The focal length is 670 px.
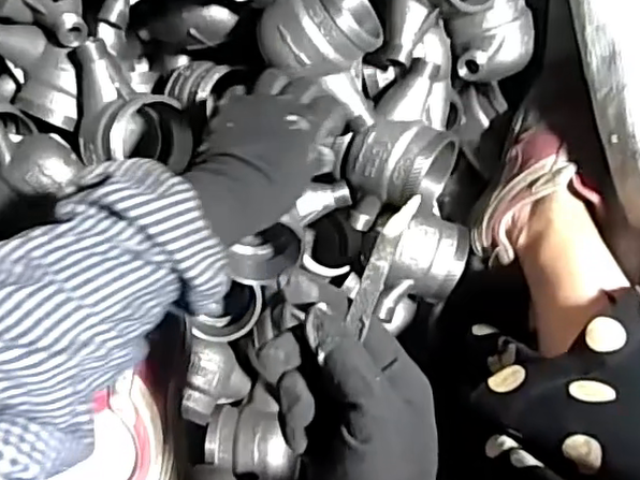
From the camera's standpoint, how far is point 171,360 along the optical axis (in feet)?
1.85

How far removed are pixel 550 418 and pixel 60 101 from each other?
0.46m

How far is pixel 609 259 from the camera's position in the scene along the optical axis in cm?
56.3

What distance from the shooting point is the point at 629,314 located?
49.0cm

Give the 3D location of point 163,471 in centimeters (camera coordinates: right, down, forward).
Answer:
(-12.4, 18.2, 52.4)

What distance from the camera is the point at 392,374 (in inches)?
13.92

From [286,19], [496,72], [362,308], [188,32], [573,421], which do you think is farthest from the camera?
[496,72]

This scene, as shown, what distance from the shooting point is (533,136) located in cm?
64.6

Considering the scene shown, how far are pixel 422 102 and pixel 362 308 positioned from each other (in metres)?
0.29

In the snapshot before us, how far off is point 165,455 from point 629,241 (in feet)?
1.39

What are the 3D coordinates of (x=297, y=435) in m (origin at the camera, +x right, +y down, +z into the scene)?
(-0.013, 0.102, 0.354)

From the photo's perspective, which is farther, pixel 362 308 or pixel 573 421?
pixel 573 421

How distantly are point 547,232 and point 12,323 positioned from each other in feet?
1.47

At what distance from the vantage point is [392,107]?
59.8 centimetres

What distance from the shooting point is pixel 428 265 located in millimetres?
622

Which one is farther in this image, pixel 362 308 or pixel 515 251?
pixel 515 251

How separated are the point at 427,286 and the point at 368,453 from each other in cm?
32.1

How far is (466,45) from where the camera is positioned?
640 mm

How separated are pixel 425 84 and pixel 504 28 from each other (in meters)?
0.11

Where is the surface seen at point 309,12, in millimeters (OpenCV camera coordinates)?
(-9, -176, 512)

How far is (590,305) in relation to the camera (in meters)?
0.52

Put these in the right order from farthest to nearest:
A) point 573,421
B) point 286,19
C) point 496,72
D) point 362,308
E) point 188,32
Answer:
point 496,72
point 188,32
point 286,19
point 573,421
point 362,308

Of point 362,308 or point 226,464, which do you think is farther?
point 226,464
